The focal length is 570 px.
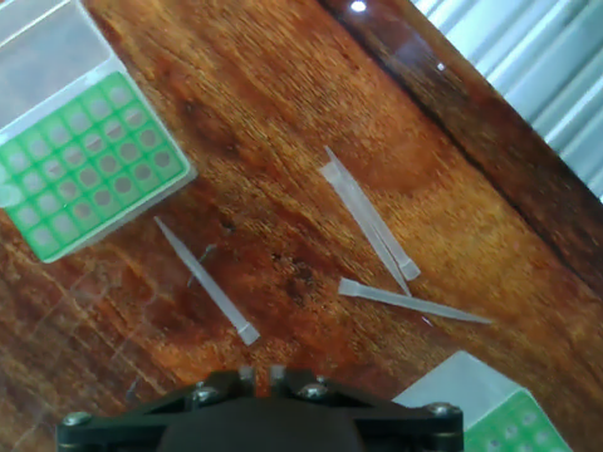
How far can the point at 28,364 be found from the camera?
52.6cm

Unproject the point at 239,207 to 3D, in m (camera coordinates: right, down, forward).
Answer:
(-0.059, -0.017, 0.538)

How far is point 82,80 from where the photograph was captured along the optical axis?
39.4cm

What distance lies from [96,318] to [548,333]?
1.435 ft

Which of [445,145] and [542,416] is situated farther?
[445,145]

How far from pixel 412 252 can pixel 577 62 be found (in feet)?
0.795

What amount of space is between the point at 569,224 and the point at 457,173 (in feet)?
0.395

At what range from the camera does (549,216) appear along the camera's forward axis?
0.567 m

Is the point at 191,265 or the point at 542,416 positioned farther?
the point at 191,265

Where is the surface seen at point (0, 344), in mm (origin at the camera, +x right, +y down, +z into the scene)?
(-283, 112, 523)

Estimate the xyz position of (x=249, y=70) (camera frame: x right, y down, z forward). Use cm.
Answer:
(-4.9, -14.6, 53.1)

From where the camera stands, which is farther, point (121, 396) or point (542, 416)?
point (121, 396)

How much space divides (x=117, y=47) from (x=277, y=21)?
150 mm

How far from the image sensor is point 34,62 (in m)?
0.493

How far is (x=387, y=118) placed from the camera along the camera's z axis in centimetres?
54.7

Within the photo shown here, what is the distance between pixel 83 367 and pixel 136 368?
0.162 ft

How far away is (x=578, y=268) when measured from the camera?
22.54 inches

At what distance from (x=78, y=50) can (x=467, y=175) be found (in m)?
0.382

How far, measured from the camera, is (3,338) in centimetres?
52.3

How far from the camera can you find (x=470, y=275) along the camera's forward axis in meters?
0.563

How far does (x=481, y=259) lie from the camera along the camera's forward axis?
0.563 meters
